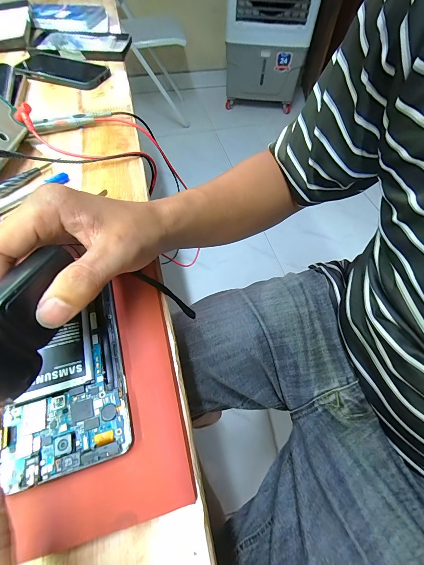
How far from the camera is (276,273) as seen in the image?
1.223m

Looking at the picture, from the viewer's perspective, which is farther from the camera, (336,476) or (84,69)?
(84,69)

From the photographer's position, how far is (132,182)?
32.5 cm

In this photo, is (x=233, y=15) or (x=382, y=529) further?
(x=233, y=15)

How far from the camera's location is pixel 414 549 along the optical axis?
0.897 ft

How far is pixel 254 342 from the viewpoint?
34.6 cm

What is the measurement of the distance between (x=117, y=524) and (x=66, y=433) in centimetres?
5.8

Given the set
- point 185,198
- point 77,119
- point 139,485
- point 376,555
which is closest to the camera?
point 139,485

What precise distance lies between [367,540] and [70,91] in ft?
2.398

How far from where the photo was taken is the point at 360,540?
0.914ft

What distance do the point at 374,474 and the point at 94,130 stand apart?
1.779 ft

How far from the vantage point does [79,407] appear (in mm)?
177

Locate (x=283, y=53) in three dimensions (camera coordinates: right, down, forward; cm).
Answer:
(41.4, -132.8, 158.8)

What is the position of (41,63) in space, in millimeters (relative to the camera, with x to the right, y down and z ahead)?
(-305, -390, 488)

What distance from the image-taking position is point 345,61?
0.770 feet

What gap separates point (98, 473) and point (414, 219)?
0.289 m

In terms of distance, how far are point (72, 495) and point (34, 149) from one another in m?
0.389

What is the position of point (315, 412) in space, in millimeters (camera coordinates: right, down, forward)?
(123, 154, 326)

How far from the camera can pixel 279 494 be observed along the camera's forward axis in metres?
0.326

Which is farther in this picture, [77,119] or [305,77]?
[305,77]

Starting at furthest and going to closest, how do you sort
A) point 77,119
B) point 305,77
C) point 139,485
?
point 305,77, point 77,119, point 139,485

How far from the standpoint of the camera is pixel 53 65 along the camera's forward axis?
1.606 feet

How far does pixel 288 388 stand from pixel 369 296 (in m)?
0.154
